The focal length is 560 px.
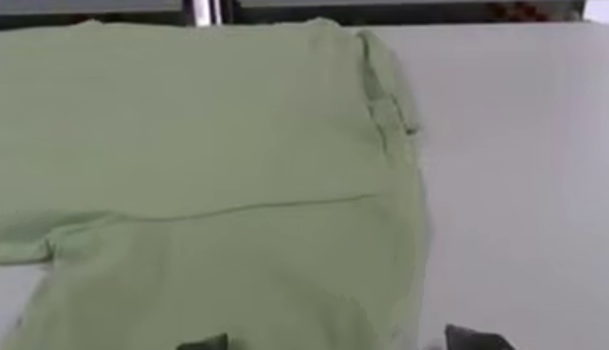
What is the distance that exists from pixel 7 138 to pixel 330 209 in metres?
0.235

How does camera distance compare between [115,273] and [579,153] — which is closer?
[115,273]

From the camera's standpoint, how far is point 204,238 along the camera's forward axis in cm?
29.1

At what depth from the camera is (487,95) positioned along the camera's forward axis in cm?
46.0

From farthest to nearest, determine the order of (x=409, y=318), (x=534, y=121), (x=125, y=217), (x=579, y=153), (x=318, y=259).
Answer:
(x=534, y=121) → (x=579, y=153) → (x=125, y=217) → (x=318, y=259) → (x=409, y=318)

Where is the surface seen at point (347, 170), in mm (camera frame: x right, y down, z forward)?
(27, -2, 353)

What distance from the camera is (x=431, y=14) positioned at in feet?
4.567

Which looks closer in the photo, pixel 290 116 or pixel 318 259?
pixel 318 259

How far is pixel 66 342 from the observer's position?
0.756 ft

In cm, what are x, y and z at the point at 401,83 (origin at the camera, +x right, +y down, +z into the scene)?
(8.2, -7.6, 47.6)

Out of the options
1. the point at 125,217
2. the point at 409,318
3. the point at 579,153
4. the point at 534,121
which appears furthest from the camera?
the point at 534,121

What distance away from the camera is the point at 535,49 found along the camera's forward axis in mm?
556

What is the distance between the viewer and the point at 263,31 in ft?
1.951

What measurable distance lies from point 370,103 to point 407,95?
0.116 ft

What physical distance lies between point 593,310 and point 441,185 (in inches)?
4.69

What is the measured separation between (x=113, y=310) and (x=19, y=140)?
0.198 metres

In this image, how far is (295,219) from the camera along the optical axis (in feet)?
1.008

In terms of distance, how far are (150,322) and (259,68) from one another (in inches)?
12.24

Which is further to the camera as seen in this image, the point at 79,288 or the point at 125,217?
the point at 125,217

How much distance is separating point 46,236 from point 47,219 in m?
0.015

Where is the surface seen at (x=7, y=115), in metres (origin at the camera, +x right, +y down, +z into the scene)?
(-0.220, -0.043, 0.427)

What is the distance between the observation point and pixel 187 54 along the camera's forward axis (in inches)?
21.14

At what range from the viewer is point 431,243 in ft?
0.950
